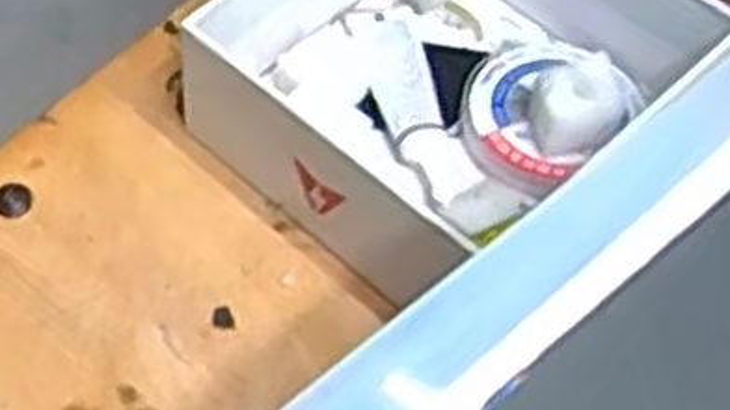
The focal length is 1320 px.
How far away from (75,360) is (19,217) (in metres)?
0.048

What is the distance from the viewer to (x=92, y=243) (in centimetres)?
34.7

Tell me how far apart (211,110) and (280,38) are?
0.119 ft

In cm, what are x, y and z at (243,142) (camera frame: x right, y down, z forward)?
(-3.2, -1.6, 34.7)

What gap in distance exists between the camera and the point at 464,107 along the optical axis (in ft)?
1.207

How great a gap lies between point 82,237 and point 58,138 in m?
0.034

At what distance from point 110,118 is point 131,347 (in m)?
0.074

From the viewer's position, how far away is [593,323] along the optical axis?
0.188m

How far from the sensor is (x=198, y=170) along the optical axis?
1.199 feet

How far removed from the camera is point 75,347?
0.330m

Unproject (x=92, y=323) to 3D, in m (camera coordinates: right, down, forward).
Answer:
(-0.070, 0.030, 0.334)

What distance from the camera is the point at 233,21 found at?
0.355 metres

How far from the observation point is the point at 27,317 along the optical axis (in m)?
0.333

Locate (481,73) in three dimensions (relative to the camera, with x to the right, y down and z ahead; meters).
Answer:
(0.031, -0.036, 0.372)

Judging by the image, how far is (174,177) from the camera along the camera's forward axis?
36.3 centimetres

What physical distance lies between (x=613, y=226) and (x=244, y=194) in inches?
6.92

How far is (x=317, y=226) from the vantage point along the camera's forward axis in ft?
1.155
